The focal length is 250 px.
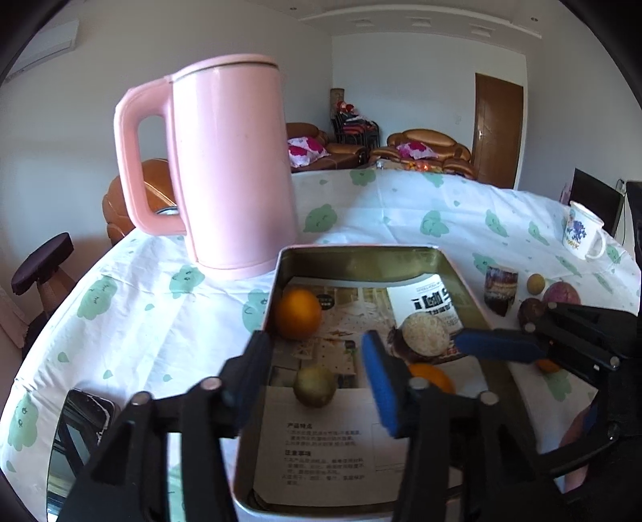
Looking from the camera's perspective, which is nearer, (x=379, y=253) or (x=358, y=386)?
(x=358, y=386)

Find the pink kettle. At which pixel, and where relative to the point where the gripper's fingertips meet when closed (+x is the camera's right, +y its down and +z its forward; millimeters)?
[233, 169], offset (-73, -130, 69)

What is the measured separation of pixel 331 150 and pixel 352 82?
179.1 cm

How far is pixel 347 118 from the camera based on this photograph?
11.280 feet

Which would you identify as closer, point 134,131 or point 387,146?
point 134,131

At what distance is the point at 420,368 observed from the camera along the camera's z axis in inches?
4.87

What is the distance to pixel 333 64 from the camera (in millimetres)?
3311

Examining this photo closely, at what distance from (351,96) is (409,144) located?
1638mm

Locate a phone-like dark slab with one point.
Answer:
(80, 434)

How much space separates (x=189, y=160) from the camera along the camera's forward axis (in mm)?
187

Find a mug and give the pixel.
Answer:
(582, 237)

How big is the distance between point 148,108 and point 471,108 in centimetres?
447.1

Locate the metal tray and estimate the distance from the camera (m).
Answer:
[357, 257], 0.221 m

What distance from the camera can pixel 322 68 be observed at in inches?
124.95

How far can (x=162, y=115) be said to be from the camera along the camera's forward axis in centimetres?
16.3

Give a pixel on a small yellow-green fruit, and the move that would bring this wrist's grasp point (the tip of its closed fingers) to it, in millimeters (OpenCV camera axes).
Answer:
[315,386], offset (1, 27, -3)

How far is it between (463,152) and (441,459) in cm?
406.7

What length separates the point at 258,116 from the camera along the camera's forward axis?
0.605 ft

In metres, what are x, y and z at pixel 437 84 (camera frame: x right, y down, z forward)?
(2.020, -3.096, 2.712)

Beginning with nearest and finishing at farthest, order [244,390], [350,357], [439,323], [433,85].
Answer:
[244,390] → [439,323] → [350,357] → [433,85]

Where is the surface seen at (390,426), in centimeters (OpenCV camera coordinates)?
(2.5, 4.9, 6.6)

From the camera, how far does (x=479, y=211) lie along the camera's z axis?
0.360 meters
